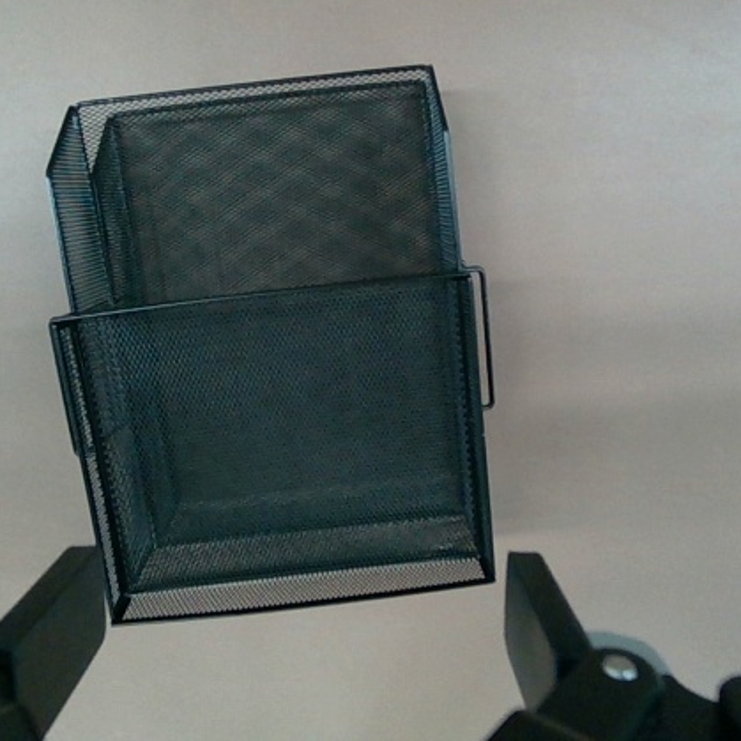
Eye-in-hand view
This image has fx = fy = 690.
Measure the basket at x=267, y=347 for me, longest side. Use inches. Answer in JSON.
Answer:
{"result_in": 14.8}
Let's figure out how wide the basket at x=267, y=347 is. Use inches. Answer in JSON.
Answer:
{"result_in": 10.2}
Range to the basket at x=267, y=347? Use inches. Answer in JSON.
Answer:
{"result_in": 21.8}
